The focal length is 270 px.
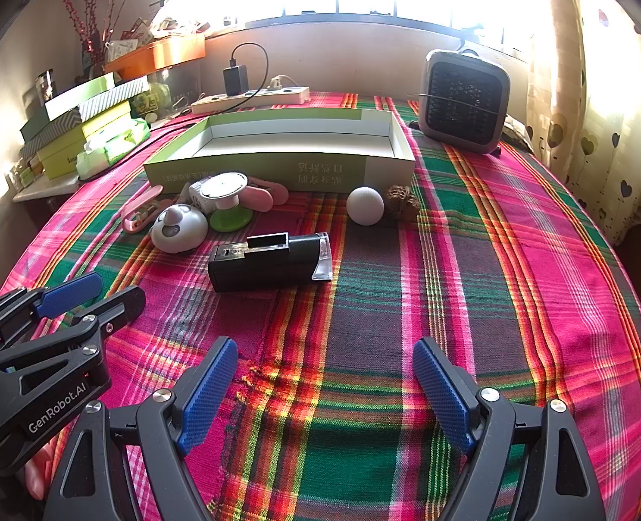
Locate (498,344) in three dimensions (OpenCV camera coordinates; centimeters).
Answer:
(9.7, 4.4, 11.5)

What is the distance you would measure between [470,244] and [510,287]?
0.04 metres

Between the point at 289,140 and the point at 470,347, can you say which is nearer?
the point at 470,347

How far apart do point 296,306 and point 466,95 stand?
316 mm

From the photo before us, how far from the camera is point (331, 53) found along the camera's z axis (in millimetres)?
513

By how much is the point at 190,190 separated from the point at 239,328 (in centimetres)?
12.1

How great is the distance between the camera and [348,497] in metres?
0.07

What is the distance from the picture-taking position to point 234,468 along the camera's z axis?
7.9cm

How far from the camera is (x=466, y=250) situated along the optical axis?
0.17 metres

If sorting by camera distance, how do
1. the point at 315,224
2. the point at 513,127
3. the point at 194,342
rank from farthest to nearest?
the point at 513,127
the point at 315,224
the point at 194,342

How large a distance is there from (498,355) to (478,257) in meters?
0.07

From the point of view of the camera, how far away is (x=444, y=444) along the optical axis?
83mm

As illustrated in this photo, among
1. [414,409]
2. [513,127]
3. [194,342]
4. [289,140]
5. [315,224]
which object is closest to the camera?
[414,409]

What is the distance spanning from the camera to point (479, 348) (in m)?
0.12

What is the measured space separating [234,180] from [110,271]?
12.2 centimetres

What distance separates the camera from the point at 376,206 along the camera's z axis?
0.551 ft

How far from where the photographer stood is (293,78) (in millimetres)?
573

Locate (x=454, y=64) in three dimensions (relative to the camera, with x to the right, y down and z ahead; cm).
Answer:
(16.2, -24.1, 22.7)

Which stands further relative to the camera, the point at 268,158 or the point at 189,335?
the point at 268,158

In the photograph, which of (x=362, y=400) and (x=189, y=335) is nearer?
(x=362, y=400)

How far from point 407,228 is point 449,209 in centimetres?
5.0

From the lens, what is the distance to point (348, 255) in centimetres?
16.3

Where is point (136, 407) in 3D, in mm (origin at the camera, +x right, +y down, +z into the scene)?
(-58, 45, 59)
